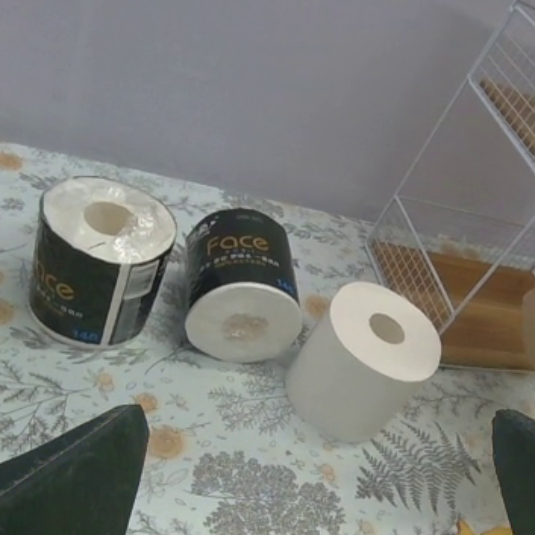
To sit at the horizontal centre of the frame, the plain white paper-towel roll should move left.
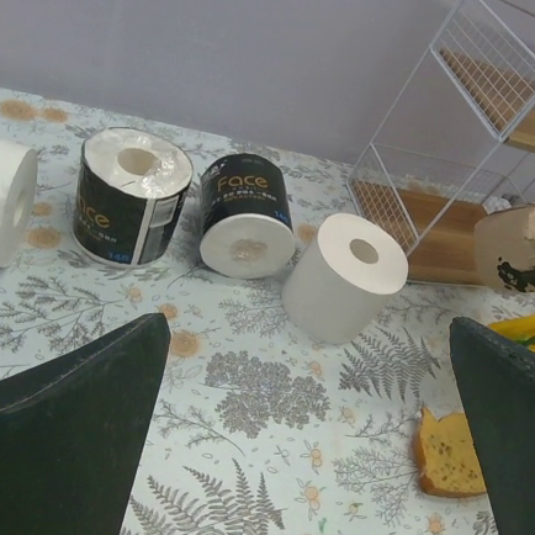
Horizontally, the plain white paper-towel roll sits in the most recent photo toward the right.
